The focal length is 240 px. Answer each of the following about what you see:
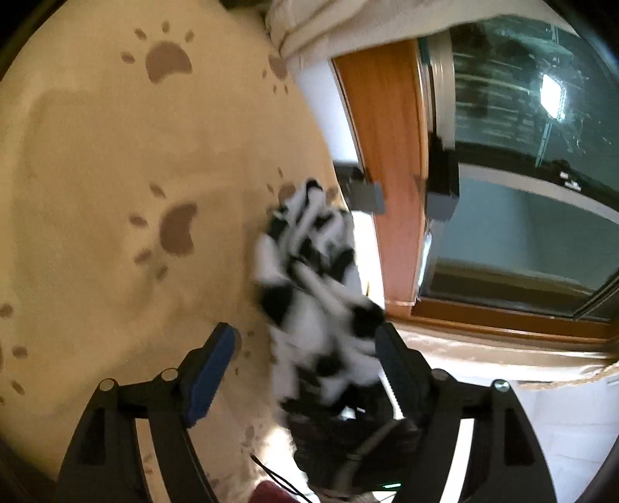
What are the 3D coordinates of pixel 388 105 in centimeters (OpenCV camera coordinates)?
(10.6, -20.2, 24.6)

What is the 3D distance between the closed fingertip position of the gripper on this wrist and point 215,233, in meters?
0.11

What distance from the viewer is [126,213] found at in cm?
11.6

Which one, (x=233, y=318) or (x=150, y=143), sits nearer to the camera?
(x=150, y=143)

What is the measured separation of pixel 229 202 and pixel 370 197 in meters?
0.27

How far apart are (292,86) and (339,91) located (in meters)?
0.07

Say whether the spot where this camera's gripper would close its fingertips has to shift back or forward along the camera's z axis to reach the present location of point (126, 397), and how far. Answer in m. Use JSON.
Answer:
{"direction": "back", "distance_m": 0.074}

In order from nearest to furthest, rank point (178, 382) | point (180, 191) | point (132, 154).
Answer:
point (178, 382)
point (132, 154)
point (180, 191)

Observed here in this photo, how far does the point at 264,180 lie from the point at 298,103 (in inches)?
4.96

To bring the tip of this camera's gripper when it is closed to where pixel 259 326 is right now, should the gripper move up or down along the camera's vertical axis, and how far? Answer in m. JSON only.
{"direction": "down", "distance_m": 0.040}

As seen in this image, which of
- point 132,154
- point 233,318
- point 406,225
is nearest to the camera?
point 132,154

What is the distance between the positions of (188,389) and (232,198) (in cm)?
16.9

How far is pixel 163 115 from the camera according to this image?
119mm

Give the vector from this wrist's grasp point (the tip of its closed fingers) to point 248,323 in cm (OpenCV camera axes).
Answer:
(-6.2, 3.2, 11.5)

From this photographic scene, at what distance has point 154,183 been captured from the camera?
13.0cm

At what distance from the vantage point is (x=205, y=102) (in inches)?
5.74

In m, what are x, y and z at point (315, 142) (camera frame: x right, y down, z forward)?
(0.014, -0.173, 0.316)

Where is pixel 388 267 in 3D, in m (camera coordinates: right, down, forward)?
(0.232, 0.016, 0.652)

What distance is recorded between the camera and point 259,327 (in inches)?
10.40

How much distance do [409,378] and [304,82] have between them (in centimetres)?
34.6

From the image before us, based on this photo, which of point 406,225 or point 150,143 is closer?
point 150,143

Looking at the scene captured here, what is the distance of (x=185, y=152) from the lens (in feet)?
0.48

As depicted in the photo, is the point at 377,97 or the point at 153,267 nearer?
the point at 153,267

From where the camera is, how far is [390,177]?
36.3 centimetres

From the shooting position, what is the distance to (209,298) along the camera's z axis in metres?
0.19

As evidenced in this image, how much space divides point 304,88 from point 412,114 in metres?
0.15

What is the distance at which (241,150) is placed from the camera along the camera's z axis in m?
0.20
